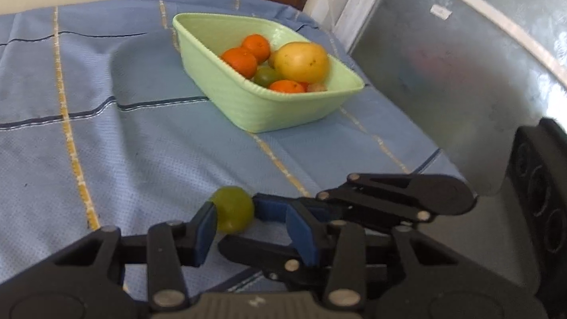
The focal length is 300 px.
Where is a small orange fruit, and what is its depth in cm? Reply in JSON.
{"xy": [241, 59], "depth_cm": 30.0}
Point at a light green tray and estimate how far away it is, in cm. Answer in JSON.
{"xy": [258, 109], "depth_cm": 23.6}
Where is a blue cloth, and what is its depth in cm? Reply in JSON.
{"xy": [154, 147], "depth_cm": 20.6}
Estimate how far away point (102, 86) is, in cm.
22.9
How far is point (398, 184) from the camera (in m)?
0.17
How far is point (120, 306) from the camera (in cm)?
5.3
